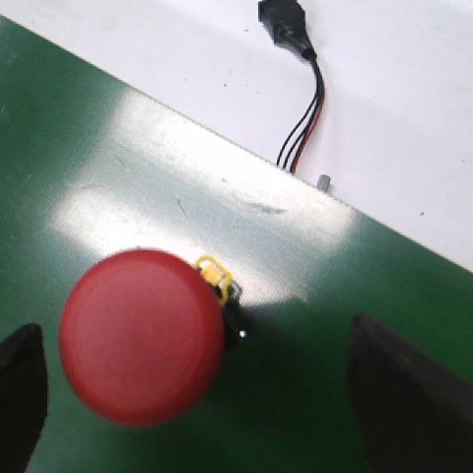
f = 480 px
### whats the distance to the small black connector from the gripper fingers
[A] 32.4 cm
[B] 14.4 cm
[C] 21.6 cm
C

### How would you describe where the red button is, relative to the fingers, on all three gripper axes?
1.4 cm to the left / 1.5 cm up / 1.3 cm back.

